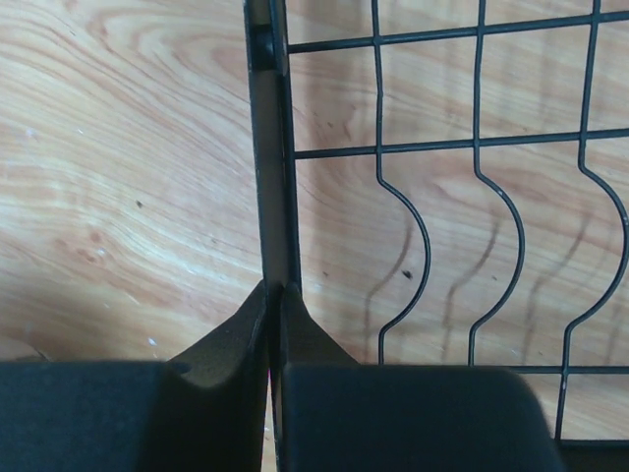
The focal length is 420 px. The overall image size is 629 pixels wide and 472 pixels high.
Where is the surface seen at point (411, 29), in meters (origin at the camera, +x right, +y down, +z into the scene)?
(0.038, -0.081, 0.166)

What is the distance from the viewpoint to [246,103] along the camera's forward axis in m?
0.178

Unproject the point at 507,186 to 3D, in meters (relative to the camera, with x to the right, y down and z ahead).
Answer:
(0.080, -0.021, 0.178)

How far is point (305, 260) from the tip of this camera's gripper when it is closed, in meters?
0.045

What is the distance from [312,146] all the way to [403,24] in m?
0.059

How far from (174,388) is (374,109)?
15.4 cm

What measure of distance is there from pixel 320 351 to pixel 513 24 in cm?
14.9

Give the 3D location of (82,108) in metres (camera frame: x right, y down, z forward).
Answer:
(-0.104, -0.057, 0.183)

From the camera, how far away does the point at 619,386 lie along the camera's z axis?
0.195 m

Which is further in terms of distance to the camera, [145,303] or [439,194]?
[145,303]

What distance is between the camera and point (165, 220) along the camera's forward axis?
193mm

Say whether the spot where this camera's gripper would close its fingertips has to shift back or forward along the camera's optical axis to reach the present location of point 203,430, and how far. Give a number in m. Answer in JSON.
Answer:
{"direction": "back", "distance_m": 0.098}

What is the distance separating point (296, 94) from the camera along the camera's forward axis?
0.574ft

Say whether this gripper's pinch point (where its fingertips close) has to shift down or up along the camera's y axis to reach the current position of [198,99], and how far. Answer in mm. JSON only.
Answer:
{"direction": "up", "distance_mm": 77}

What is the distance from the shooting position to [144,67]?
177mm

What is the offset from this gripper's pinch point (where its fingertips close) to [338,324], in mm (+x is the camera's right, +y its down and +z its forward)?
(24, 22, 49)

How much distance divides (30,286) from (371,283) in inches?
6.71

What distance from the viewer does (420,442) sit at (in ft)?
0.101

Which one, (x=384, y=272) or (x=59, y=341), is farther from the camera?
(x=59, y=341)

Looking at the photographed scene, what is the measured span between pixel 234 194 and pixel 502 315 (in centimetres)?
13.1

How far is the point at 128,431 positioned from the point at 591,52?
197mm

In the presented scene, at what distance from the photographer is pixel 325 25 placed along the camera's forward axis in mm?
168

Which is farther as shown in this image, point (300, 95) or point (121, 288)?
point (121, 288)

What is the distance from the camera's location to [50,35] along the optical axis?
0.578ft

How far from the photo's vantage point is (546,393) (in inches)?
7.81
